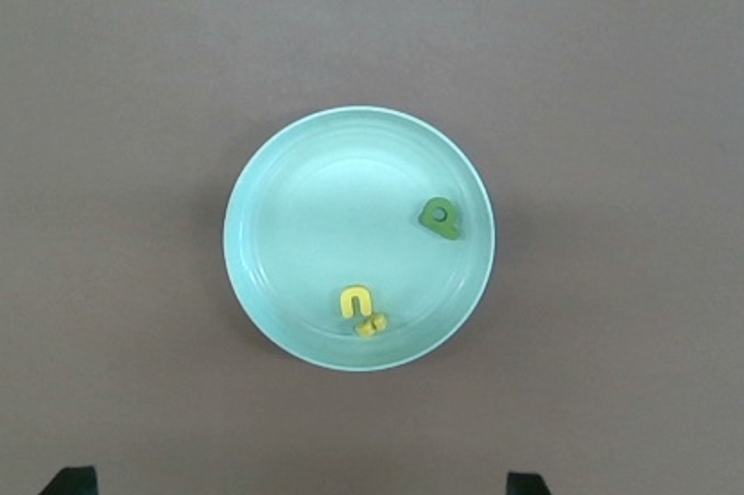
Q: Could you tell me whether the blue plate would fit into a gap 10 centimetres wide? (Y/N)
A: N
